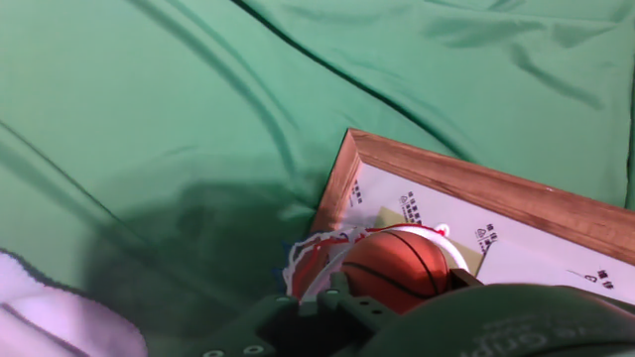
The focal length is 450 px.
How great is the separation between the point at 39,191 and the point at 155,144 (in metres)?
0.104

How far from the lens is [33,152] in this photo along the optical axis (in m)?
0.384

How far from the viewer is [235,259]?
1.499 feet

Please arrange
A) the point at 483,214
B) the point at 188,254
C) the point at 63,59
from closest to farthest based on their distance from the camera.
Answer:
the point at 483,214 < the point at 63,59 < the point at 188,254

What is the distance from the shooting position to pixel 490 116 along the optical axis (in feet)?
1.694

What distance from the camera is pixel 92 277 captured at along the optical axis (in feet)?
1.366

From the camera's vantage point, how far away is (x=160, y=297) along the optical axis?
0.439 meters

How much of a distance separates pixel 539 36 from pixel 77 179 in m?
0.497

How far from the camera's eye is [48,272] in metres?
0.403

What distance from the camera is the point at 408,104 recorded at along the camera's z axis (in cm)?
47.4

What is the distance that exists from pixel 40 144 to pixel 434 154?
33.5cm

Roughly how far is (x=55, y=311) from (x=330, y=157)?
293 millimetres

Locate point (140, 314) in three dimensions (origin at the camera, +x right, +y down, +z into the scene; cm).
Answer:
(-17.8, 13.0, 43.7)

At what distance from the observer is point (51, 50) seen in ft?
1.230

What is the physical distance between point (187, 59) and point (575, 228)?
34.0 centimetres

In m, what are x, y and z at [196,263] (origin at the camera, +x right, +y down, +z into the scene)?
(-0.126, 0.082, 0.445)

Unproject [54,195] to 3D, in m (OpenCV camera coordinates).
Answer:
(-0.236, 0.014, 0.394)

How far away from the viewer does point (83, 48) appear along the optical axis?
15.03 inches

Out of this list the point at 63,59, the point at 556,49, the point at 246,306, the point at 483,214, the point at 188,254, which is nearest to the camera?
the point at 483,214

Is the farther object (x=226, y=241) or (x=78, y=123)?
(x=226, y=241)

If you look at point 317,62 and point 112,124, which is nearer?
point 112,124

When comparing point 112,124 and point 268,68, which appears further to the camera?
point 268,68

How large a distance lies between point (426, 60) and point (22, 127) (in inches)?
15.12
